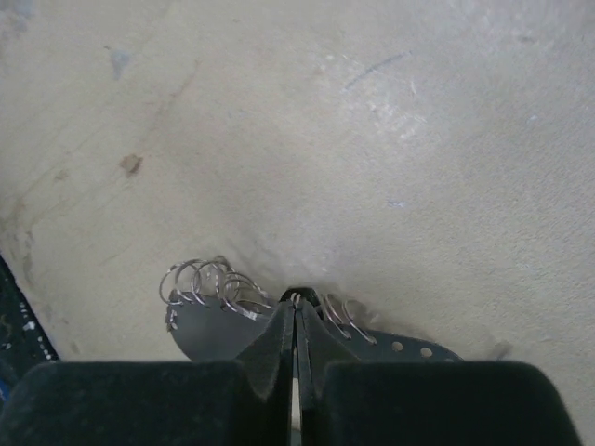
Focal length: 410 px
real distance point column 509, row 216 to point column 188, row 265 - 159 millimeters
dist point column 449, row 145 to point column 365, row 90 - 44 millimeters
camera depth of point column 509, row 216 - 152 millimeters
closest between point column 365, row 90 and point column 182, row 167 - Point column 365, row 90
point column 62, row 53 depth estimate - 267 millimeters
